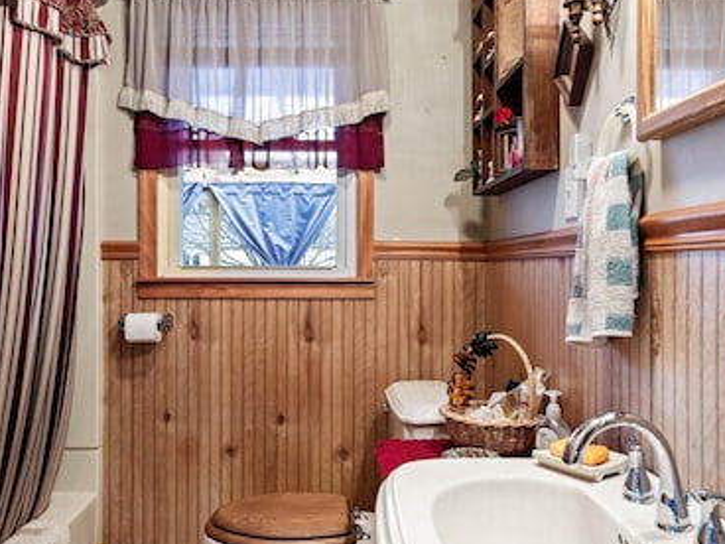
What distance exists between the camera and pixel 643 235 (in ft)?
3.88

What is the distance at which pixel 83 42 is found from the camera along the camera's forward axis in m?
2.10

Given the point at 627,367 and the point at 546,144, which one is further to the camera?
the point at 546,144

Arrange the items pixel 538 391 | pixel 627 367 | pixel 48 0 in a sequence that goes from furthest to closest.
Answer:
pixel 48 0 → pixel 538 391 → pixel 627 367

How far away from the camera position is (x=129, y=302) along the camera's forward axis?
229cm

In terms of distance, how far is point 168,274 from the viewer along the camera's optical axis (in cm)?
234

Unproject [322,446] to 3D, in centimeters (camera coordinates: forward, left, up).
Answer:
(232, 15, -65)

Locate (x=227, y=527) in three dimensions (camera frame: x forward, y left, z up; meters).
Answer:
(1.77, 0.39, -0.73)

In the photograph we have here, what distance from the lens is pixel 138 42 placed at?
88.3 inches

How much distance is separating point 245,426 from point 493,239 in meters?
1.15

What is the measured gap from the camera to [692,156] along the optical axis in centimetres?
106

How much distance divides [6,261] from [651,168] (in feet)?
5.06

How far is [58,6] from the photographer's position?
186 centimetres

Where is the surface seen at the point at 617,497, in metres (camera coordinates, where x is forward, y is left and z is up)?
(1.05, -0.42, -0.37)

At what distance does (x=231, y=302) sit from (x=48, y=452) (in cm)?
78

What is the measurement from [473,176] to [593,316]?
1.12 metres

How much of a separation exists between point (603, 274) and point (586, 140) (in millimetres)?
410

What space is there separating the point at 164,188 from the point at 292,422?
100 cm

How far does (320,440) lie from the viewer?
2.32 metres

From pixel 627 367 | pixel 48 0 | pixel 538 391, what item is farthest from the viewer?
pixel 48 0

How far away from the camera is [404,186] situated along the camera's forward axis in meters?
2.39

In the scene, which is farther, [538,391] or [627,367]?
[538,391]

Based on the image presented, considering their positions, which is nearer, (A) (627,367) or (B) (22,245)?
(A) (627,367)
